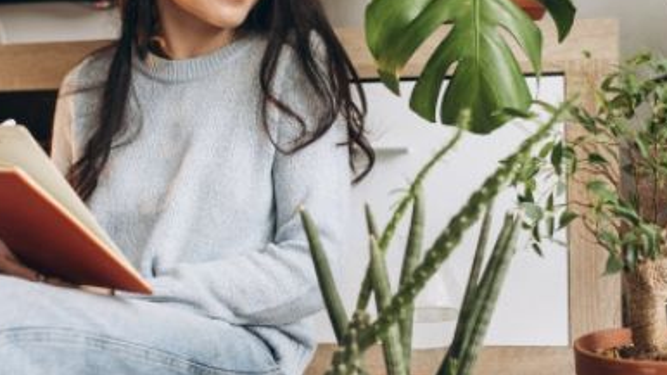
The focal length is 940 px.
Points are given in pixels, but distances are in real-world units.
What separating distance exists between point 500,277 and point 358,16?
45.1 inches

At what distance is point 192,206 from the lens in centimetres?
108

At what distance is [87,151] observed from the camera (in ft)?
3.79

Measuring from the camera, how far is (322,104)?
1.10m

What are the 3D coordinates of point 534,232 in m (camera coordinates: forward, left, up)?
(0.97, -0.21, -0.05)

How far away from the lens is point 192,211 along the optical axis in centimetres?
108

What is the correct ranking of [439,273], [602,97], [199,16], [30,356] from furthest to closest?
1. [439,273]
2. [199,16]
3. [602,97]
4. [30,356]

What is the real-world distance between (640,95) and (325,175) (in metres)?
0.35

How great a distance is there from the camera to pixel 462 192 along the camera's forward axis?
134 centimetres

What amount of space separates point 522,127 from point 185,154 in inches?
16.5

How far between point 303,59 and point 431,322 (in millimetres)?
461

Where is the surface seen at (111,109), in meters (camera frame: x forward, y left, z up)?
(1.16, 0.27, 0.10)

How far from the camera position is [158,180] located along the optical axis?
1121 mm

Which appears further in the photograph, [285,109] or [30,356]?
[285,109]

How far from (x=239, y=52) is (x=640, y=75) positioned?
0.85 metres

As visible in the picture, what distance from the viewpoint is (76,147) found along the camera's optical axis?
1.19m

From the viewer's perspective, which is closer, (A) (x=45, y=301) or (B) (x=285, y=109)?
(A) (x=45, y=301)

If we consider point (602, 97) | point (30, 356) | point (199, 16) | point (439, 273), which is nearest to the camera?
point (30, 356)

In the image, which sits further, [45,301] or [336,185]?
[336,185]

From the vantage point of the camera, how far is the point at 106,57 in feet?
4.12

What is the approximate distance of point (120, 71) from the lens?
1.18m

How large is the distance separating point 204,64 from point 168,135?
3.9 inches

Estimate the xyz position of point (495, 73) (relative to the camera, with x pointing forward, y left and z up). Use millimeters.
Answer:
(945, -164, 116)
